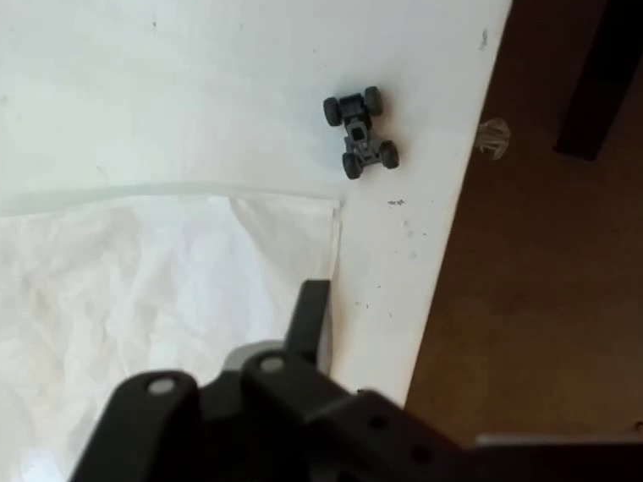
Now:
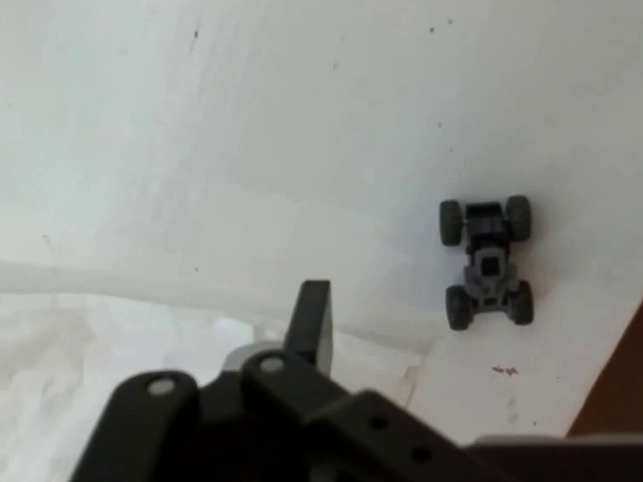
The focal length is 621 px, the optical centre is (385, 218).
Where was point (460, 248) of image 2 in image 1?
[342, 126]
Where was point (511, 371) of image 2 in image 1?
[400, 202]
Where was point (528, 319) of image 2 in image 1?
[395, 164]
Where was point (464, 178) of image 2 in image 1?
[338, 82]
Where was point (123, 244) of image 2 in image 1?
[144, 163]
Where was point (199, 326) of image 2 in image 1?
[199, 205]
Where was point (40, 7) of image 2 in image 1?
[61, 26]
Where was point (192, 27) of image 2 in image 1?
[150, 19]
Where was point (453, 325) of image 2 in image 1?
[350, 177]
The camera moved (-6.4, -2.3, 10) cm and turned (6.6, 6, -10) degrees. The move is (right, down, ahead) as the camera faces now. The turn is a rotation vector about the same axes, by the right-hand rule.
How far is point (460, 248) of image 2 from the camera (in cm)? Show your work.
Same point in image 1: (342, 126)
Lens distortion: small
Without the rotation = (342, 126) rotated by (-6.6, -6, 10) degrees = (288, 186)
Parallax in x = 288 - 460 = -172 px
Pixels from centre = 288 - 385 = -97 px
Depth = (focal length · move right - pixels from centre · move ahead) / parallax = (621 · (-6.4) - (-97) · 10) / (-172) = (-3974.4 - (-970)) / (-172) = -3004.4 / (-172) = 17.5 cm
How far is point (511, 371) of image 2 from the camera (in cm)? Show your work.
Same point in image 1: (400, 202)
Lens distortion: small
Without the rotation = (400, 202) rotated by (-6.6, -6, 10) degrees = (331, 271)
Parallax in x = 331 - 511 = -180 px
Pixels from centre = 331 - 385 = -54 px
Depth = (focal length · move right - pixels from centre · move ahead) / parallax = (621 · (-6.4) - (-54) · 10) / (-180) = (-3974.4 - (-540)) / (-180) = -3434.4 / (-180) = 19.1 cm
